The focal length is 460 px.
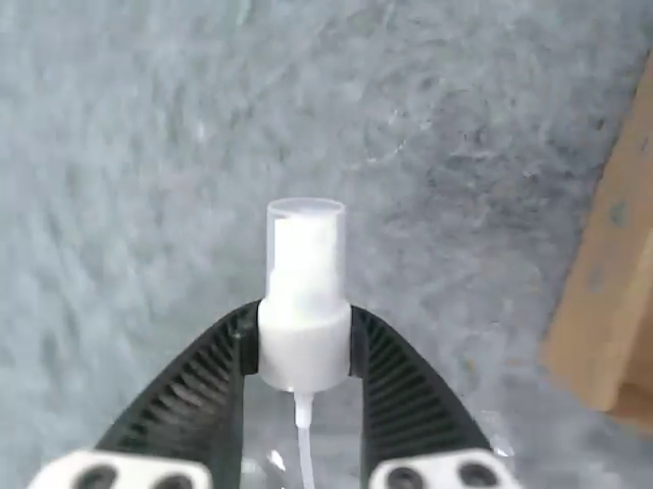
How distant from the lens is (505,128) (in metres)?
0.185

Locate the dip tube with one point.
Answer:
[302, 438]

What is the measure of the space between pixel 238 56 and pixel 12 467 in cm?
22.6

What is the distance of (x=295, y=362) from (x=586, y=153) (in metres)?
0.142

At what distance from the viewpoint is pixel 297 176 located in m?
0.198

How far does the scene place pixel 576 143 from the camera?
18.1 cm

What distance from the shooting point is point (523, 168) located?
18.4cm

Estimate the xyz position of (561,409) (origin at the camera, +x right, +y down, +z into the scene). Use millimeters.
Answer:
(89, 65, 183)

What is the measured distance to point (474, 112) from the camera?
7.34 inches

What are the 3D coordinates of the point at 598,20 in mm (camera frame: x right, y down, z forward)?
(103, -88, 180)

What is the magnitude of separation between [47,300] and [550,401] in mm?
227

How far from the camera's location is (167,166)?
0.206m

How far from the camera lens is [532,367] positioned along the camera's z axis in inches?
7.24

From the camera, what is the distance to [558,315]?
181mm
